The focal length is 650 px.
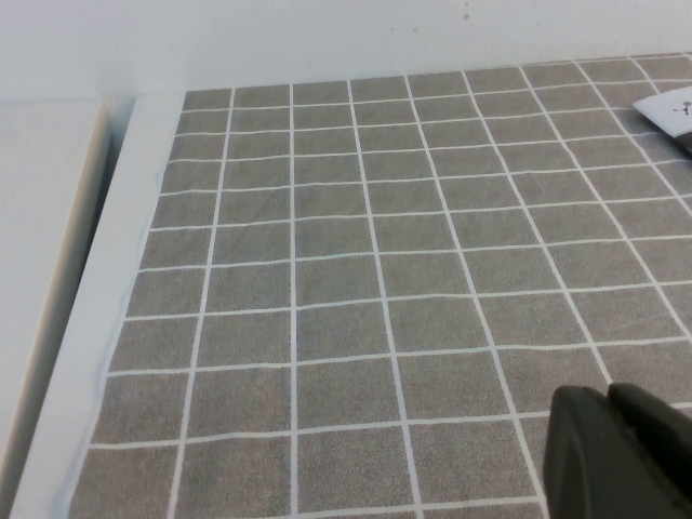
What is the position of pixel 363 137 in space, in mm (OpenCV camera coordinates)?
(17, -102, 509)

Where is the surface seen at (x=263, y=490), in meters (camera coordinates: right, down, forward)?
(-0.033, 0.092, 0.273)

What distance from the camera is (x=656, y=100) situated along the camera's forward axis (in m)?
0.51

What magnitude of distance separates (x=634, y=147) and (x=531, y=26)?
165 mm

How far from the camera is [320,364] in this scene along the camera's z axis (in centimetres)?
32.4

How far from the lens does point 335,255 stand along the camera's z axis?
0.39 metres

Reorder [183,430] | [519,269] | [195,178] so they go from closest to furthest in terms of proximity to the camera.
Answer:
1. [183,430]
2. [519,269]
3. [195,178]

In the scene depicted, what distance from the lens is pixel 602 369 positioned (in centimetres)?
31.7

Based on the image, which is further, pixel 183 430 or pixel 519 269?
pixel 519 269

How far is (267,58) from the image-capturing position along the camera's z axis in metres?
0.57

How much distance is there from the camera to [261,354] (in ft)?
1.09

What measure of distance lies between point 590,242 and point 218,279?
0.22m

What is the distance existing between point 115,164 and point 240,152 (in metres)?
0.12

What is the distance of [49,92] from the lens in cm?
57.4

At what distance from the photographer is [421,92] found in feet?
1.87

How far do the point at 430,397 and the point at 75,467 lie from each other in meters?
0.16

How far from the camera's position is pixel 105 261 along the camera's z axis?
39.9 cm

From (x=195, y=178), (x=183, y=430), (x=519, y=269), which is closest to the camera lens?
(x=183, y=430)

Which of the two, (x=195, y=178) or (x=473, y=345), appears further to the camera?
(x=195, y=178)

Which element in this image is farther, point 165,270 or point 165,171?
point 165,171

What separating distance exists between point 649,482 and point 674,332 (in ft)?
0.95

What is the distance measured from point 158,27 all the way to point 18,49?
117 millimetres

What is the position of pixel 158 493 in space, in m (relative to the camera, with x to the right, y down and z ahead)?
(-0.076, 0.094, 0.274)
